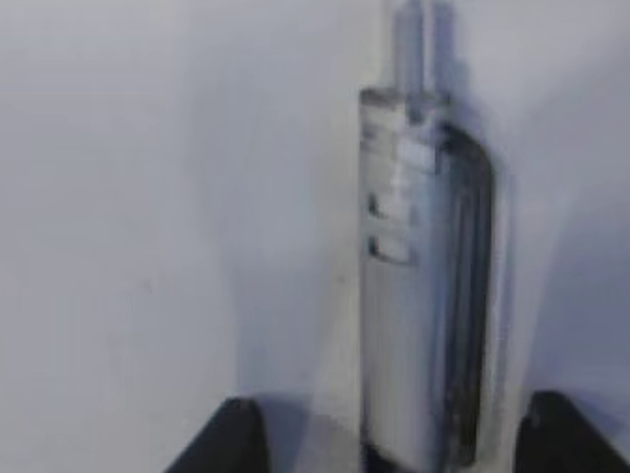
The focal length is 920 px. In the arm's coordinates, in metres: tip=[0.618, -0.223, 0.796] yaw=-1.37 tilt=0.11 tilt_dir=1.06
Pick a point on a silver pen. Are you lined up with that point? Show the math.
Silver pen: at (424, 175)
Where the gripper would land: (385, 421)
Offset right in the picture ~ 0.004 m
Offset up in the picture ~ 0.036 m
Picture right, in the arm's axes = (cos(yaw), sin(yaw)) = (cos(-1.37), sin(-1.37)) = (0.199, -0.980)
Picture up, in the arm's axes = (-sin(yaw), cos(yaw)) = (0.980, 0.199)
Move = offset right * picture right + offset up * picture up = 0.004 * (0.199, -0.980) + 0.036 * (0.980, 0.199) = (0.036, 0.003) m
Target = tip + move = (0.618, -0.223) + (0.036, 0.003) = (0.654, -0.220) m
Distance to move = sqrt(0.036**2 + 0.003**2) = 0.036 m
Lined up (within 0.02 m)? 0.036 >= 0.02, so no
